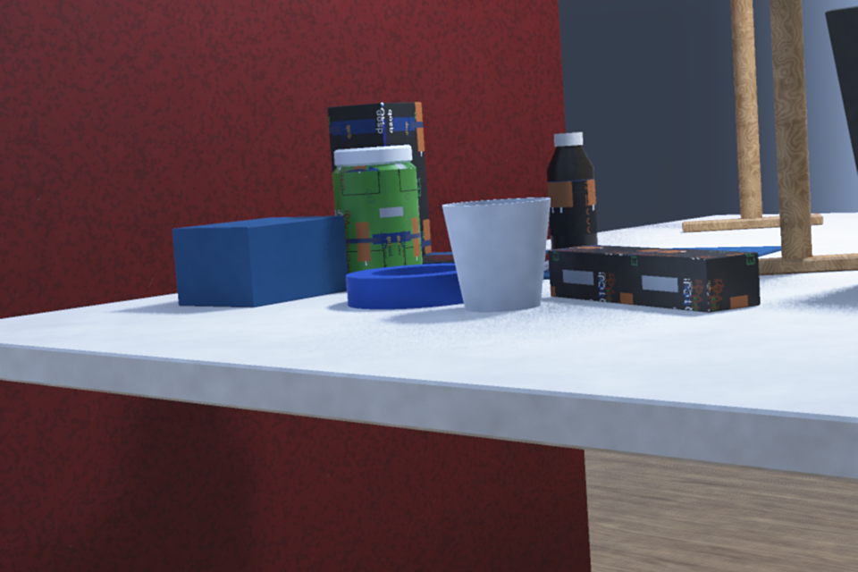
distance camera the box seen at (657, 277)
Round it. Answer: 1.0 metres.
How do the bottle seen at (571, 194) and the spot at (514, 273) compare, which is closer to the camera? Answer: The spot at (514, 273).
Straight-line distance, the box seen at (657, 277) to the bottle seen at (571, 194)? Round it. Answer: 0.5 metres.
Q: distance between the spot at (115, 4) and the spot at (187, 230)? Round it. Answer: 0.5 metres.
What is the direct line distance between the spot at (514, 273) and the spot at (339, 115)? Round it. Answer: 0.6 metres.
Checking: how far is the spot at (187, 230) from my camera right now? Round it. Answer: 1.3 metres.
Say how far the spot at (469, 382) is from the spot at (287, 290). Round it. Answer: 0.5 metres.
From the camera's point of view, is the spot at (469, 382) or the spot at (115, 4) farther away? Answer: The spot at (115, 4).
